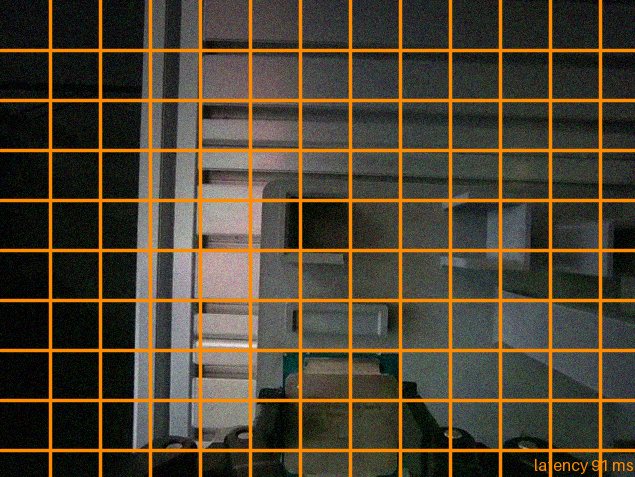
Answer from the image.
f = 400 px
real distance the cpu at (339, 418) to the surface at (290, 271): 4.1 inches
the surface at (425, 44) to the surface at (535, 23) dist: 2.7 inches
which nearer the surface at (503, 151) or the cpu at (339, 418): the cpu at (339, 418)
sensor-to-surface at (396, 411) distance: 5.7 inches
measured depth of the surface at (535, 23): 9.5 inches
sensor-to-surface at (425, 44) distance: 9.5 inches
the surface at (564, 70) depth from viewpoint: 9.5 inches
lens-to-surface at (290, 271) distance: 9.2 inches
